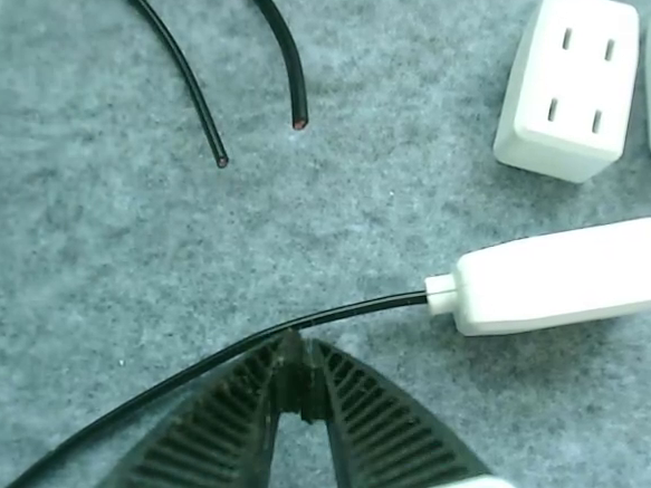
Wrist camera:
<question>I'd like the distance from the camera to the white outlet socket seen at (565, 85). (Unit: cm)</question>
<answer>13.2 cm from the camera.</answer>
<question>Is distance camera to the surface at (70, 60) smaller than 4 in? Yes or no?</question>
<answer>No.</answer>
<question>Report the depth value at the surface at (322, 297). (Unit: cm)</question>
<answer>14.3 cm, roughly.</answer>
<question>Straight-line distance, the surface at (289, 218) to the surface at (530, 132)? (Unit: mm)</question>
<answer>It's about 71 mm.</answer>
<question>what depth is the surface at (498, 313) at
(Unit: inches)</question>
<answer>Estimated at 4.7 in.</answer>
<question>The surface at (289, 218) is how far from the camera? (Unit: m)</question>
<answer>That's 0.149 m.</answer>
